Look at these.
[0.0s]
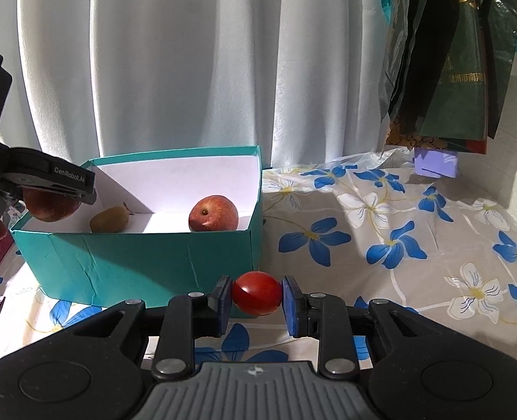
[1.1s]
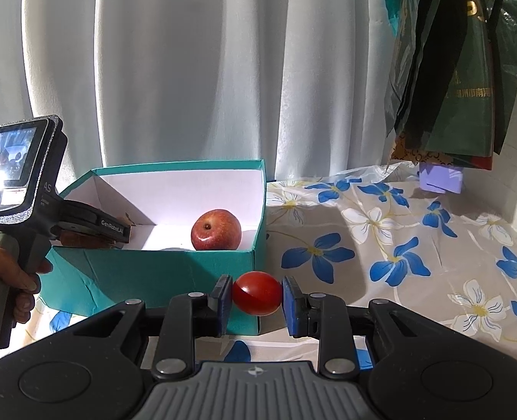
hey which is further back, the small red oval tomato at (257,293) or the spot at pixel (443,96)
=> The spot at pixel (443,96)
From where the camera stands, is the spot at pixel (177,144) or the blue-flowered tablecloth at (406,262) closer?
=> The blue-flowered tablecloth at (406,262)
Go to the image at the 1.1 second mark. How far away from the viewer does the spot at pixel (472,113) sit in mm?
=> 271 millimeters
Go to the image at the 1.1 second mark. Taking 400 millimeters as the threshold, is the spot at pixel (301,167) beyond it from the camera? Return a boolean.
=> True
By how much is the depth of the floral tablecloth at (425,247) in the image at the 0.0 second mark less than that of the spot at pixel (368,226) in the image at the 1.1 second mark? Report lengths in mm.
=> 84 millimeters
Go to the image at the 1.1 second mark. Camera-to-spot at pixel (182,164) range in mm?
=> 401 millimeters
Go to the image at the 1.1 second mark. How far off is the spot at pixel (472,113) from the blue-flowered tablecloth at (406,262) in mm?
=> 215 millimeters
